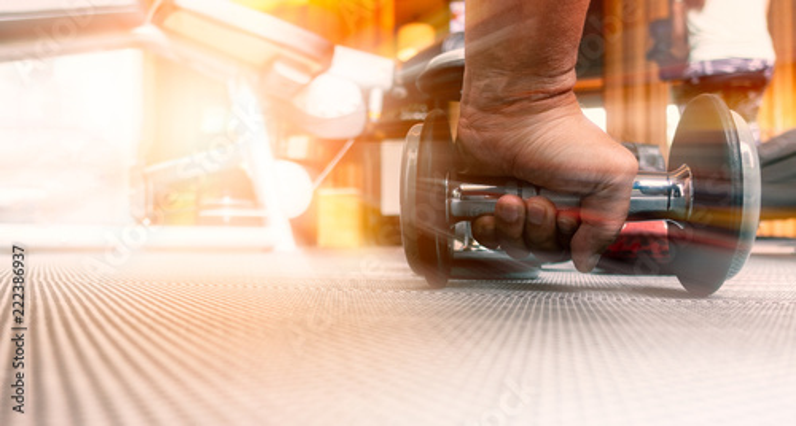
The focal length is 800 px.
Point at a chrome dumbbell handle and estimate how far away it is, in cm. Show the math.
Pixel: (643, 194)
Edge pixels: (449, 197), (691, 194)
Apparent size = √((691 − 449)² + (197 − 194)²) = 242 px
True size ≈ 14.1 cm
Distance = focal length × true size / apparent size = 800 × 14.1 / 242 = 46.6 cm
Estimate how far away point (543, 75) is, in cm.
46.7
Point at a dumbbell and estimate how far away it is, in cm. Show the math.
Pixel: (672, 197)
Edge pixels: (401, 201), (758, 194)
Apparent size = √((758 − 401)² + (201 − 194)²) = 357 px
True size ≈ 21.2 cm
Distance = focal length × true size / apparent size = 800 × 21.2 / 357 = 47.5 cm
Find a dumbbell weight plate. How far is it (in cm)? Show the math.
Pixel: (715, 196)
Edge pixels: (710, 293), (717, 97)
Apparent size = √((717 − 710)² + (293 − 97)²) = 196 px
True size ≈ 11.4 cm
Distance = focal length × true size / apparent size = 800 × 11.4 / 196 = 46.5 cm
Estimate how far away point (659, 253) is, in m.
0.535
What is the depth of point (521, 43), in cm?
45.1
